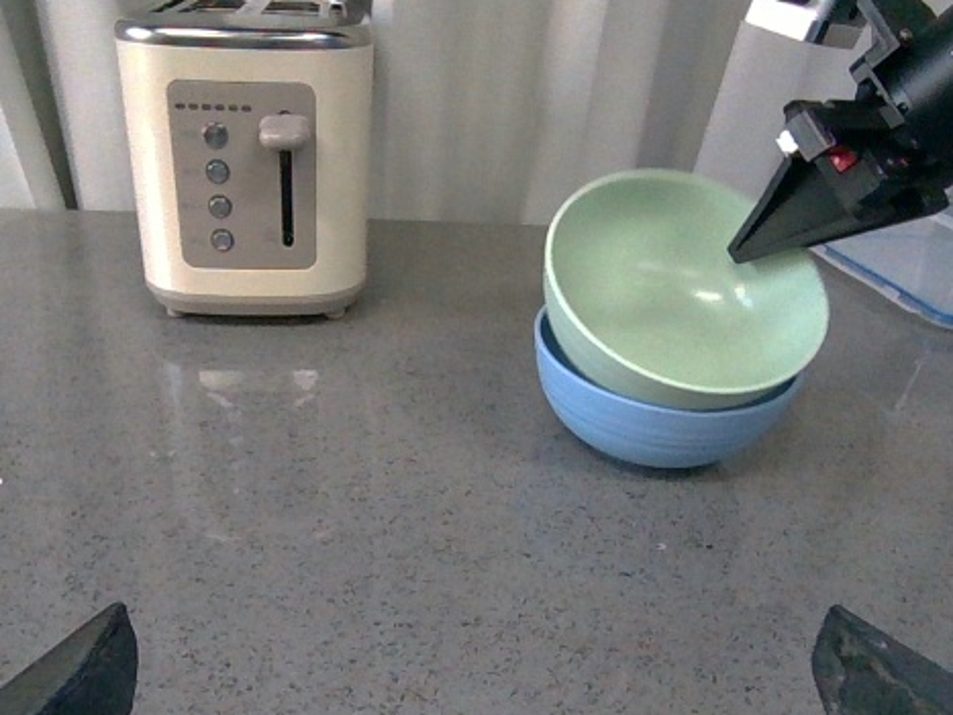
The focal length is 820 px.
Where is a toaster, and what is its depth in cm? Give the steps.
Pixel: (249, 88)
Edges: (132, 153), (368, 156)
Apparent span = √((368 − 132)² + (156 − 153)²) = 236 px
Physical span ≈ 14.4 cm
Distance from the camera = focal length × physical span ÷ apparent span = 820 × 14.4 ÷ 236 = 50.0 cm
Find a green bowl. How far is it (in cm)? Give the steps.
Pixel: (670, 323)
Edges: (545, 289), (823, 289)
Apparent span = 823 − 545 = 278 px
Physical span ≈ 14.0 cm
Distance from the camera = focal length × physical span ÷ apparent span = 820 × 14.0 ÷ 278 = 41.3 cm
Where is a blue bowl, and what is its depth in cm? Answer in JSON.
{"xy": [651, 436], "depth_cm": 38.7}
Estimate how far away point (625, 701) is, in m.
0.294
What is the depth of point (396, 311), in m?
0.586
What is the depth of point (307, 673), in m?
0.299
